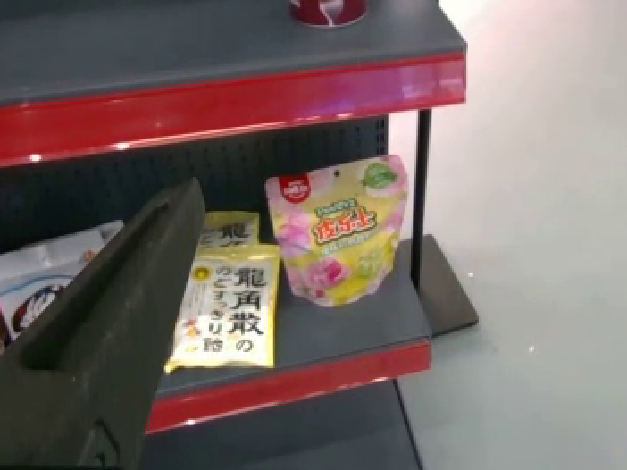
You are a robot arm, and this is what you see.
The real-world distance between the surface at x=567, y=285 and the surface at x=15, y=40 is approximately 1420 millimeters.
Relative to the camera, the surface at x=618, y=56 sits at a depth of 2287 millimeters.
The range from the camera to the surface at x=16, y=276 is 819 millimeters.
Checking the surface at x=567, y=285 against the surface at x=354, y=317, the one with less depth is the surface at x=354, y=317.
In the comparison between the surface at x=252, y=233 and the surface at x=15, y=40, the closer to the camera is the surface at x=15, y=40.
